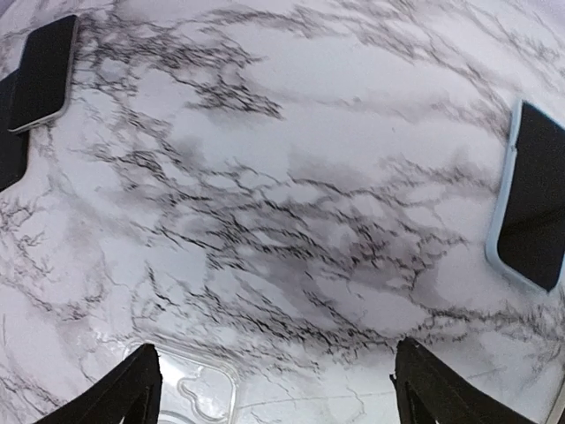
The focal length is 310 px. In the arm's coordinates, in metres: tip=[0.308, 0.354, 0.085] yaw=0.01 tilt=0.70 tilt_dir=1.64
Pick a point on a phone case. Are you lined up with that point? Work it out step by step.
Phone case: at (491, 251)
Spot straight below the gripper: (284, 330)
Offset right in the image ≈ 0.140 m
Offset up in the image ≈ 0.040 m
Image right, in the arm's axes = (cos(yaw), sin(yaw)) = (cos(0.01), sin(0.01)) = (1.000, 0.010)
Image up, in the arm's axes = (-sin(yaw), cos(yaw)) = (-0.010, 1.000)
Move = offset right * image right + offset up * image up = 0.140 * (1.000, 0.010) + 0.040 * (-0.010, 1.000) = (0.140, 0.041) m
New position = tip + move = (0.308, 0.354) + (0.140, 0.041) = (0.448, 0.395) m
Distance to move = sqrt(0.140^2 + 0.041^2) = 0.146 m
Lined up (within 0.02 m)? 0.146 >= 0.02, so no
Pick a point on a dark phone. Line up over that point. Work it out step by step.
Dark phone: at (12, 143)
Spot straight below the gripper: (284, 330)
Offset right in the image ≈ -0.254 m
Offset up in the image ≈ 0.143 m
Image right, in the arm's axes = (cos(yaw), sin(yaw)) = (cos(0.01), sin(0.01)) = (1.000, 0.010)
Image up, in the arm's axes = (-sin(yaw), cos(yaw)) = (-0.010, 1.000)
Move = offset right * image right + offset up * image up = -0.254 * (1.000, 0.010) + 0.143 * (-0.010, 1.000) = (-0.255, 0.140) m
New position = tip + move = (0.308, 0.354) + (-0.255, 0.140) = (0.053, 0.494) m
Distance to move = sqrt((-0.255)^2 + 0.140^2) = 0.291 m
Lined up already (within 0.02 m)? 0.291 >= 0.02, so no
